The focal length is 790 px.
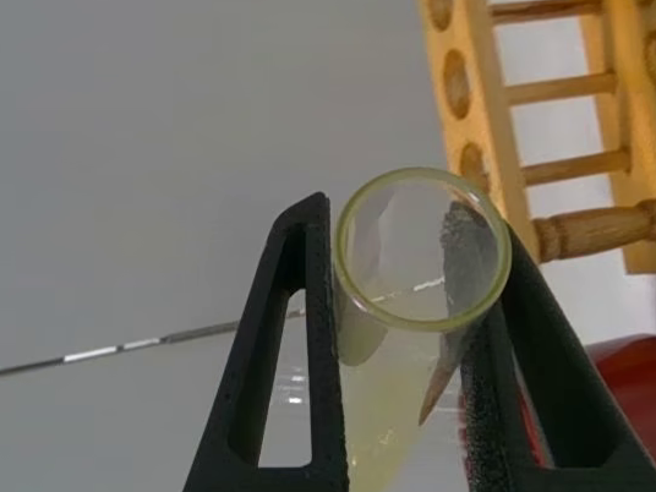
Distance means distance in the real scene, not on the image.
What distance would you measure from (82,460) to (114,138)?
0.565 ft

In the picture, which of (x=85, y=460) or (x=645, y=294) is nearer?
(x=645, y=294)

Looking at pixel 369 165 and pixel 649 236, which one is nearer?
pixel 649 236

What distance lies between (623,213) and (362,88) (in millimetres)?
225

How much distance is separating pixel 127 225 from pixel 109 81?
78 mm

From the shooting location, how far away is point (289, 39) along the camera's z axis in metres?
0.445

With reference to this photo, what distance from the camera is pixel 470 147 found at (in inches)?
9.96

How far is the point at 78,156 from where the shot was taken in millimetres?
419

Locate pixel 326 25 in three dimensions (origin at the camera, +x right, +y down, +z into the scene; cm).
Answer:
(-0.1, -12.6, 45.0)

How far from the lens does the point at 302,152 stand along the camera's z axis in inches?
17.56

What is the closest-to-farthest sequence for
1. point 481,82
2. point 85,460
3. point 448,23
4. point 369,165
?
1. point 481,82
2. point 448,23
3. point 85,460
4. point 369,165

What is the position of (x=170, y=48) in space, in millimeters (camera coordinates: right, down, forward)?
(-86, -108, 431)

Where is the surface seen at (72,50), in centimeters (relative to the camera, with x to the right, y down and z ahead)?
(-13.6, -10.4, 41.9)

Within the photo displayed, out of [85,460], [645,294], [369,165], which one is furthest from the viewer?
[369,165]

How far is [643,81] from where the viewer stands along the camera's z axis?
27.6cm

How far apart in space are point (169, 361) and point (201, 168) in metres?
0.107

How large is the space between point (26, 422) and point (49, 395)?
0.018m

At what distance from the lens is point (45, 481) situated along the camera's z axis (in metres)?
0.411

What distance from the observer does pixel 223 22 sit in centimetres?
43.7

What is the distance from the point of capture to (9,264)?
0.410 meters

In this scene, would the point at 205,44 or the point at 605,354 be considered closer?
the point at 605,354

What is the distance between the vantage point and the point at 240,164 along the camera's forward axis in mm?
438

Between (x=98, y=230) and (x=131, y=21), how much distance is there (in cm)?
11.5
